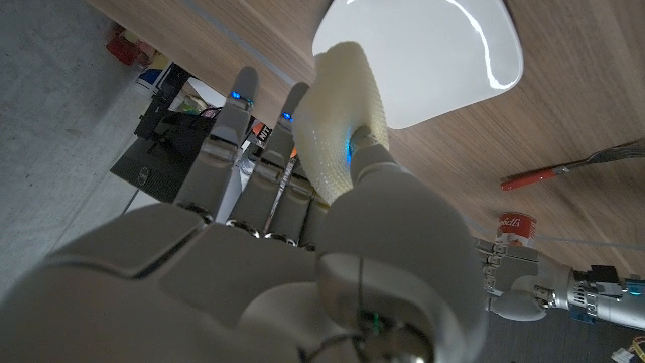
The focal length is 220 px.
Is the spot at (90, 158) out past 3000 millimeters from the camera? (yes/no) No
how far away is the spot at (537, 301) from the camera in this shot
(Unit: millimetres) 330 millimeters
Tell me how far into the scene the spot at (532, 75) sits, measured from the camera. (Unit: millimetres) 252 millimeters
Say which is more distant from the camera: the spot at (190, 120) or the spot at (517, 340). The spot at (517, 340)
